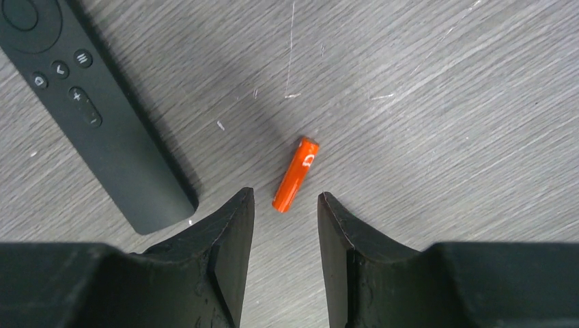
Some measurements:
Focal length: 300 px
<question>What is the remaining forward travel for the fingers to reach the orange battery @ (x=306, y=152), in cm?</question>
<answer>2.1 cm</answer>
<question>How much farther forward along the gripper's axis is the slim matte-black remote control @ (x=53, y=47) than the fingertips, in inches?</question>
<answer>1.6 in</answer>
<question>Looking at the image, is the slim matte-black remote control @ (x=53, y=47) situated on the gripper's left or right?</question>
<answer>Left</answer>
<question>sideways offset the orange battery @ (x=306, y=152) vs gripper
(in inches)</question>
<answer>Right: 0.4 in</answer>
